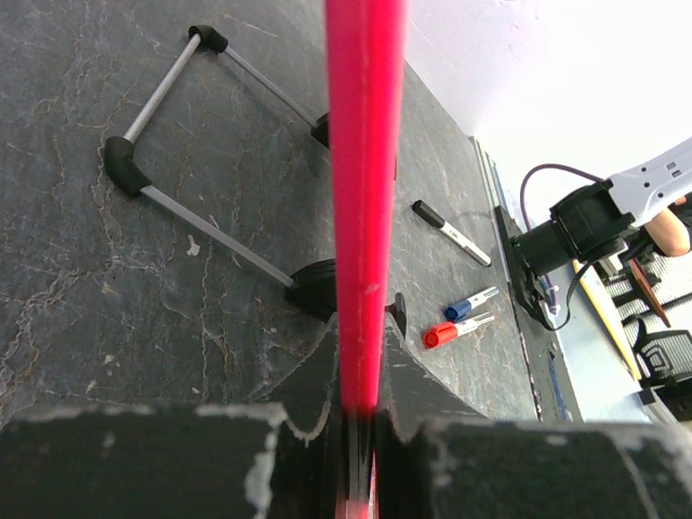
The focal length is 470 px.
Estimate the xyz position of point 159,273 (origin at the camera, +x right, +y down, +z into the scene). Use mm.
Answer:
(-74, 5, 190)

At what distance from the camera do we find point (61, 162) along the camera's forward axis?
181 millimetres

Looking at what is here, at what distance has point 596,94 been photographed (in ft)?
2.534

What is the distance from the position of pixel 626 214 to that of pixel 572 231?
0.063 m

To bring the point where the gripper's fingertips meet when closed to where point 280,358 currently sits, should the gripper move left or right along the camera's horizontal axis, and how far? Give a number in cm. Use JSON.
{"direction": "left", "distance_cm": 3.5}

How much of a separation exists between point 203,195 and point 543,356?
1.447 feet

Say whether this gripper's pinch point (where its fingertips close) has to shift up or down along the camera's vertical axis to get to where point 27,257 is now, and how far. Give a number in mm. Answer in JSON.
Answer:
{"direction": "up", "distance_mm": 20}

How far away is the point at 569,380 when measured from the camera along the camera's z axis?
559mm

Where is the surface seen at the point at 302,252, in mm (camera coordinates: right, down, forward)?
(-25, -4, 270)

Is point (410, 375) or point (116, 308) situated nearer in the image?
point (410, 375)

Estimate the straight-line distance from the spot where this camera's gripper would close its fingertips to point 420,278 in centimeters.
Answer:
23.3

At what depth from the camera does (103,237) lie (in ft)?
0.585

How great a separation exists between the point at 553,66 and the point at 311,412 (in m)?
0.827

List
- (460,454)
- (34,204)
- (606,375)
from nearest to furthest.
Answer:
(460,454)
(34,204)
(606,375)

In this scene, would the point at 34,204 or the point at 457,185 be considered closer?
the point at 34,204

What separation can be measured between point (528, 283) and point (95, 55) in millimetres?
523

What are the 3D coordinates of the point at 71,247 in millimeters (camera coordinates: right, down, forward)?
(-96, -4, 167)

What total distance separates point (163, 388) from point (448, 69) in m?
0.734

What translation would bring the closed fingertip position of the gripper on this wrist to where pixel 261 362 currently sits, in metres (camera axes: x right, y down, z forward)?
(-0.042, 0.026, 0.057)

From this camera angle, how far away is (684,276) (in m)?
3.248

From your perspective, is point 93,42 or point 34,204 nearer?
point 34,204

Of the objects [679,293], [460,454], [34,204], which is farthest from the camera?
[679,293]

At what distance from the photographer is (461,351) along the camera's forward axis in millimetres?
368

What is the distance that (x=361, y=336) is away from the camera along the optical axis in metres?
0.070

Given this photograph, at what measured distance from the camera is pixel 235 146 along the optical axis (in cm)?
26.9

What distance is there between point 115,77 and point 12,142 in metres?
0.070

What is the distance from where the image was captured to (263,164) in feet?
0.927
